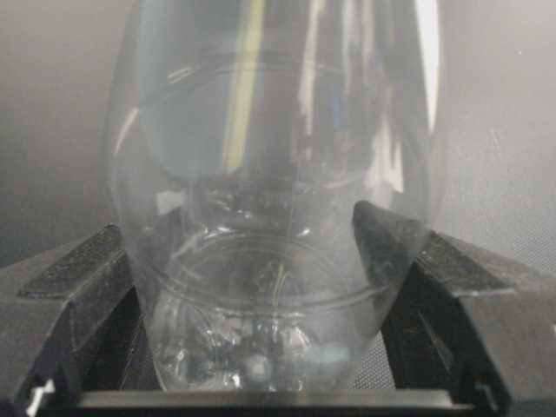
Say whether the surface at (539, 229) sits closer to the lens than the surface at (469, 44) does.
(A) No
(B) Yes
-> (B) Yes
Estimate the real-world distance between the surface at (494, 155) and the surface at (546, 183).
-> 1.7 cm
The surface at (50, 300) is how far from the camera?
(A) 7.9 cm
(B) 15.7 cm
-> (A) 7.9 cm
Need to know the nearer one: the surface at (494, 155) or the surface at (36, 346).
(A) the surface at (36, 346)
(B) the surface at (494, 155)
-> (A) the surface at (36, 346)
